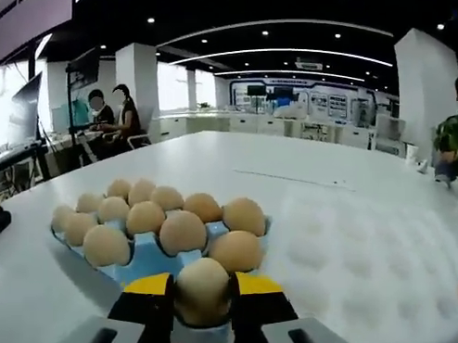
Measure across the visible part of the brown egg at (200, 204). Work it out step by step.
Physical size ≈ 4.1 cm
Endpoints: (188, 196), (221, 218)
Size in pixels = sqrt((221 - 188)^2 + (218 - 196)^2) = 40 px
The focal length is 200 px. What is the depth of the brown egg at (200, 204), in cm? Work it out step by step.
Depth = focal length * physical size / size in pixels = 200 * 4.1 / 40 = 20.5 cm
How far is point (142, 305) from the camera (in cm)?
6.6
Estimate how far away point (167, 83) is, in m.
5.33
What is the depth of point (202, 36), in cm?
392.2
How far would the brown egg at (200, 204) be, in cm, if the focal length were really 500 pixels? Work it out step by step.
Depth = focal length * physical size / size in pixels = 500 * 4.1 / 40 = 51.2 cm
